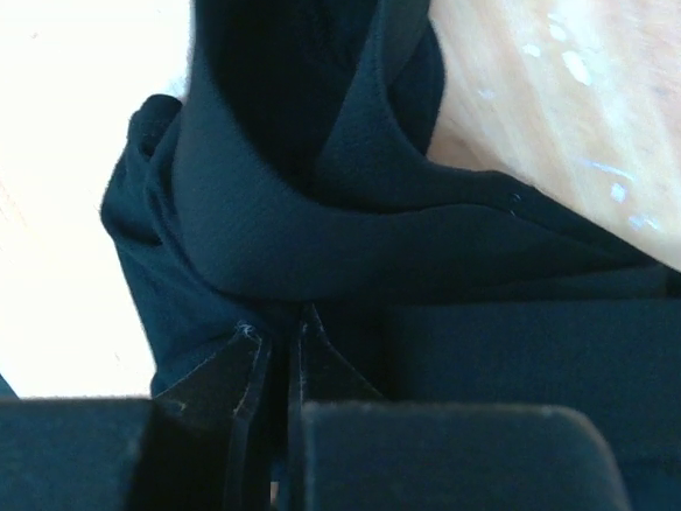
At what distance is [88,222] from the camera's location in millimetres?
153

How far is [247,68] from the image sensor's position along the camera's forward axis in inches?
5.27

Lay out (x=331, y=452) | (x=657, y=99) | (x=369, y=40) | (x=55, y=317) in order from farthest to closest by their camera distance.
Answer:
(x=55, y=317) → (x=657, y=99) → (x=369, y=40) → (x=331, y=452)

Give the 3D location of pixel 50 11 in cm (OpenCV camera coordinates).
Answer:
(-8.1, -6.9, 13.4)

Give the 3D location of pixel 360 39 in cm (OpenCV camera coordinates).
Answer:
(0.5, -5.9, 13.6)

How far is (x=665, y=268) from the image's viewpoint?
0.152 metres

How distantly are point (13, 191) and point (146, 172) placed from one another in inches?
2.06

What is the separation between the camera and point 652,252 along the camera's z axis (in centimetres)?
15.5

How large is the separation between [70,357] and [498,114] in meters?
0.160

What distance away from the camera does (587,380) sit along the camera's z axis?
0.142 meters

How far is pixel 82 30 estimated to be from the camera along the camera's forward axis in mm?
135

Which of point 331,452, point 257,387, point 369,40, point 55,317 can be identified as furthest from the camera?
point 55,317

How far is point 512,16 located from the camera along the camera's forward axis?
0.134 meters

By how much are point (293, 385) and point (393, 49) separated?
3.49 inches

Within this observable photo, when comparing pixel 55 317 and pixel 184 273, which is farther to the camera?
pixel 55 317

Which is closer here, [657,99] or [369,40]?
[369,40]

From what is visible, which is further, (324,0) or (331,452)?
(324,0)

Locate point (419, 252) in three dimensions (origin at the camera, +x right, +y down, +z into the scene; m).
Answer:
(0.021, -0.001, 0.139)

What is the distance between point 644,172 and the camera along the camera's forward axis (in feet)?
0.484

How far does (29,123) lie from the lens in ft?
0.471

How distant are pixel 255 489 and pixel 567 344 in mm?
101

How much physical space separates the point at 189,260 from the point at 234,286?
0.047 ft
